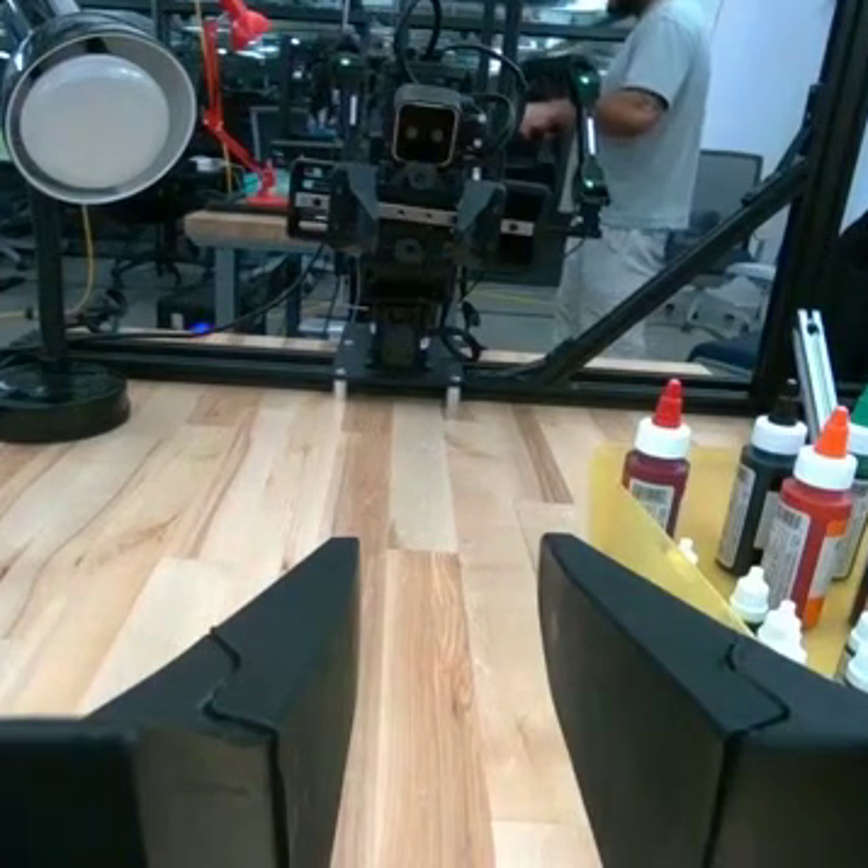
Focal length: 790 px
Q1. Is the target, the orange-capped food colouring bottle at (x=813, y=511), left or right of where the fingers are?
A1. right

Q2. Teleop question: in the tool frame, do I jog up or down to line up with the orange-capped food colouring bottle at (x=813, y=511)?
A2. down

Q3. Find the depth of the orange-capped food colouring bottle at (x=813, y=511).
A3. ~40.7 centimeters

